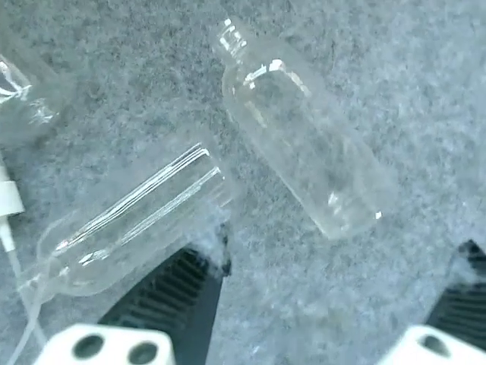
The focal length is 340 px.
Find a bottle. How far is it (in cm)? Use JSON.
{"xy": [277, 102], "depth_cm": 18.4}
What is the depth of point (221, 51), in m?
0.181
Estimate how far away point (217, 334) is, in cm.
19.1
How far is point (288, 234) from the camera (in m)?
0.189
